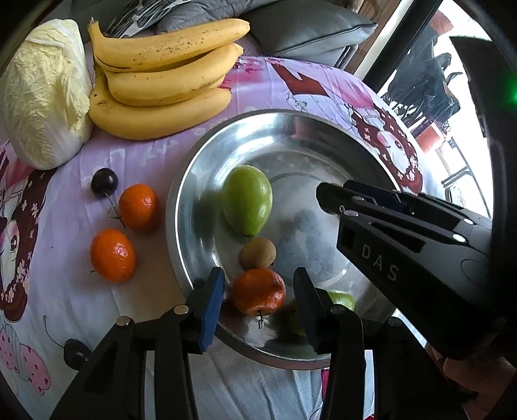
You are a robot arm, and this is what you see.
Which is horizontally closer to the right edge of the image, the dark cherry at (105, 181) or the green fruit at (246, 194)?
the green fruit
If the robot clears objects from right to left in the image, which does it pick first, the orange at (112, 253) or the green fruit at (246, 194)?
the green fruit
